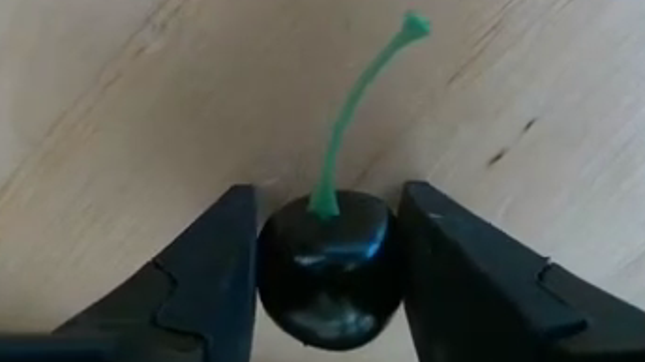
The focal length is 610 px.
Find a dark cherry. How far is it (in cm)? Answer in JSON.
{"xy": [330, 261], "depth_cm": 9.5}
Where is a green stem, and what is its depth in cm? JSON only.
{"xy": [321, 205], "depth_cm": 10.1}
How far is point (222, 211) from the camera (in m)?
0.091
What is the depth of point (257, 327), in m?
0.112
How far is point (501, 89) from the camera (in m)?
0.100
